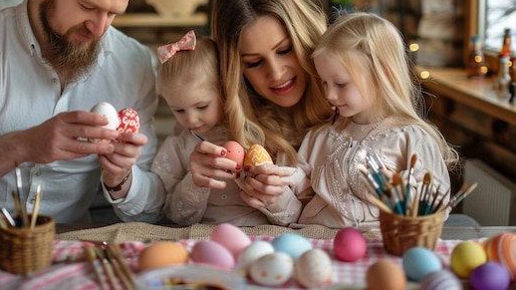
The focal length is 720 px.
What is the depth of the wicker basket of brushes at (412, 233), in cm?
141.6
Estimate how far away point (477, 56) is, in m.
3.52
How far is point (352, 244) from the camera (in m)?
1.41
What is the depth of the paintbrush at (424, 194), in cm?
145.2
